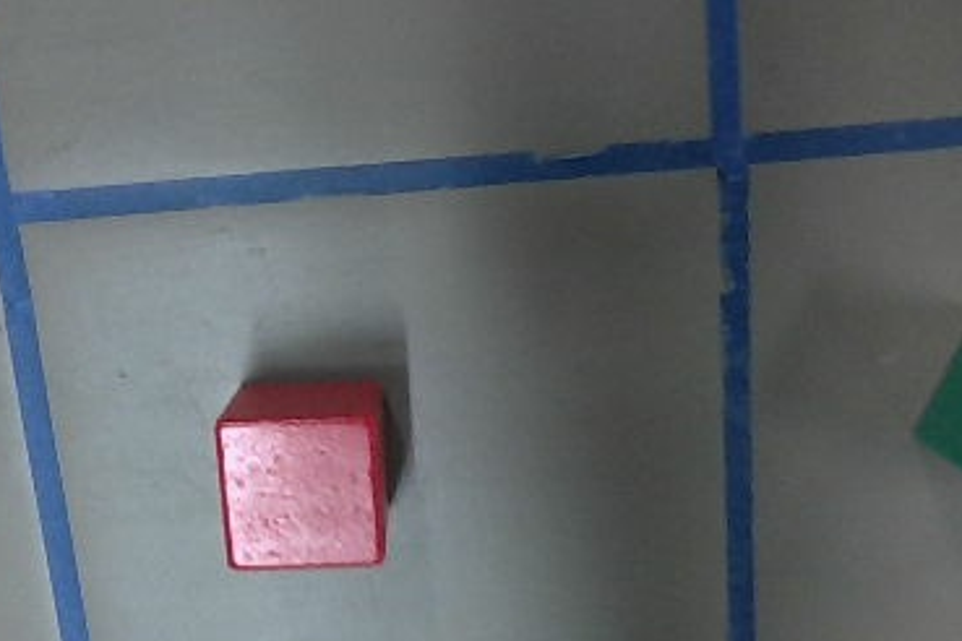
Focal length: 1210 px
To fit around the red block, the fingers should spread 5 centimeters.
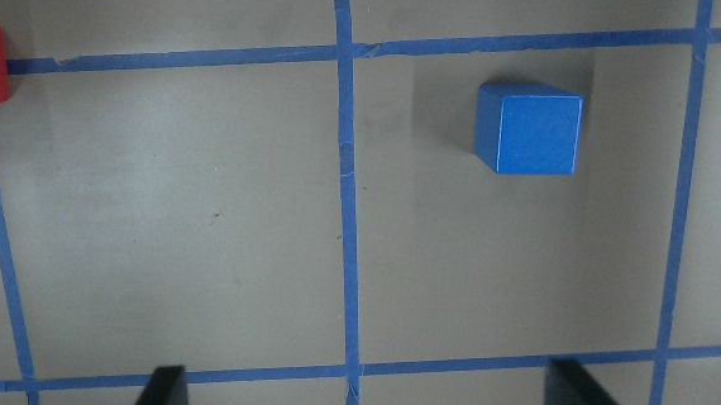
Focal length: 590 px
To fit around the blue block, the fingers should spread 6 centimeters.
